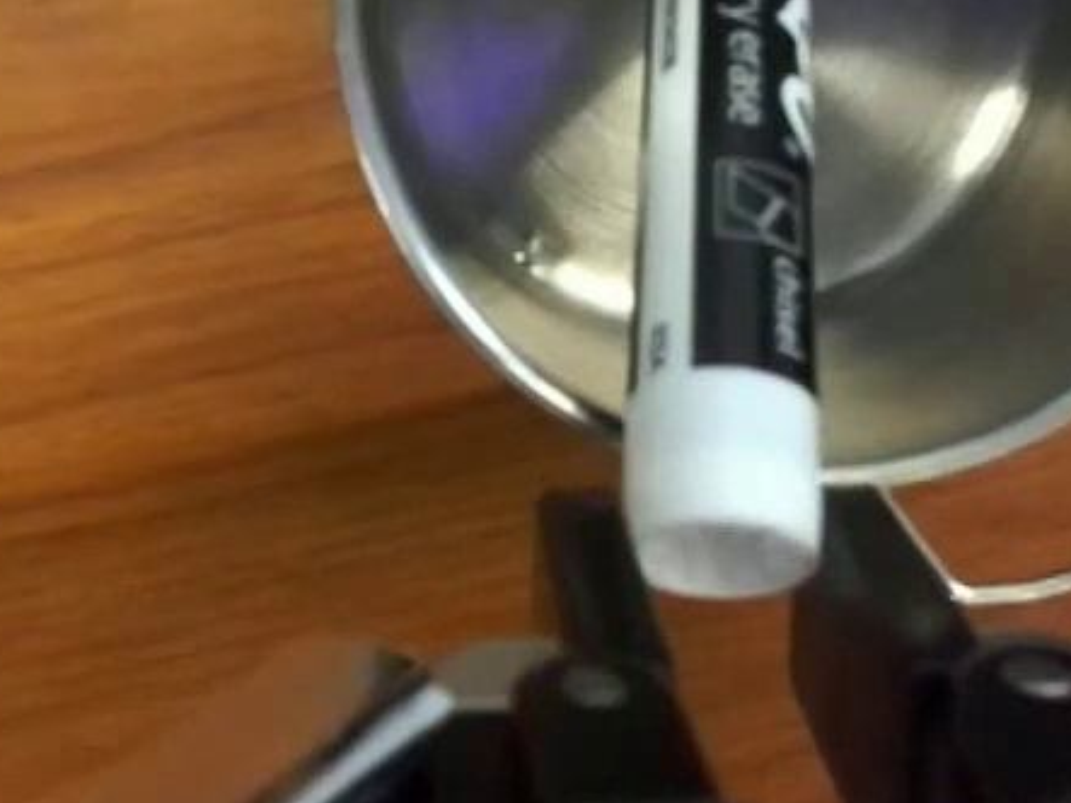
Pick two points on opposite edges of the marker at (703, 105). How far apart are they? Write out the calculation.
Actual span ≈ 1.6 cm
Opposite edges: (641, 105), (811, 105)
Span in the image = 811 − 641 = 170 px
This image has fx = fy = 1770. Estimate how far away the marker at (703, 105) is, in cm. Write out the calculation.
Depth = focal length × actual span / span in the image = 1770 × 1.6 / 170 = 16.7 cm
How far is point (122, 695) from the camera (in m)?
0.258
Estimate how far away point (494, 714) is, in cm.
13.2
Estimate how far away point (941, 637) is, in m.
0.138
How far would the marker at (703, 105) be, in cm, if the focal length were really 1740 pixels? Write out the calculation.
Depth = focal length × actual span / span in the image = 1740 × 1.6 / 170 = 16.4 cm
